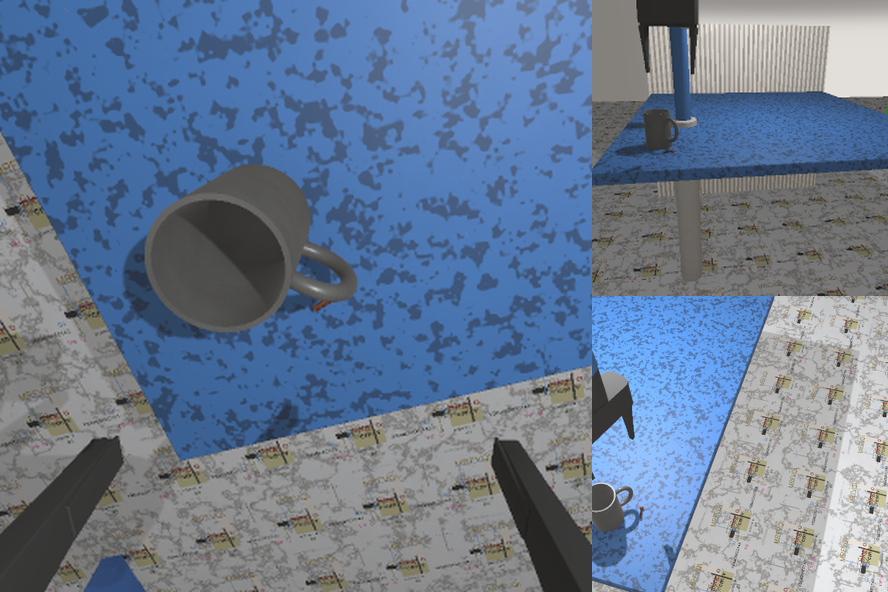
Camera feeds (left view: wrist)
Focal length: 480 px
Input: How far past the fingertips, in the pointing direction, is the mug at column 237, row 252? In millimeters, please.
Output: 198
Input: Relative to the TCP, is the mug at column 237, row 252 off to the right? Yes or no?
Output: no
